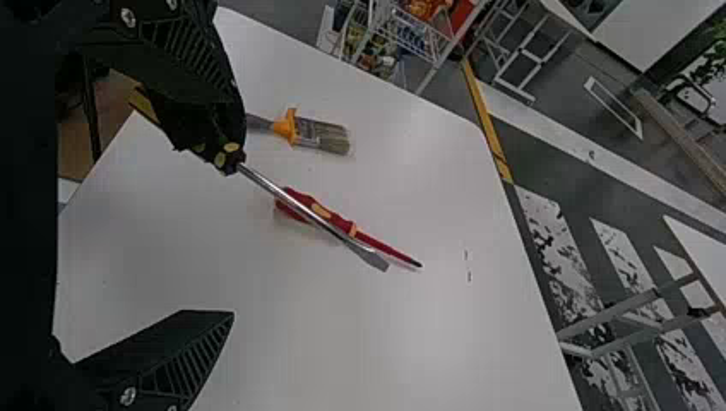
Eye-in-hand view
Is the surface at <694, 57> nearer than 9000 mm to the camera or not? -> Yes
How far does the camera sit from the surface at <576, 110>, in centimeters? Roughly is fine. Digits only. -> 422
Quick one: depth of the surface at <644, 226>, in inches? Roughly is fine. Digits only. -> 119
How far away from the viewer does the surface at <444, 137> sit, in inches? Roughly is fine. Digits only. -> 29
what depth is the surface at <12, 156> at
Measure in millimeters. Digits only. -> 76
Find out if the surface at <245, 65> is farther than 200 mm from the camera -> Yes
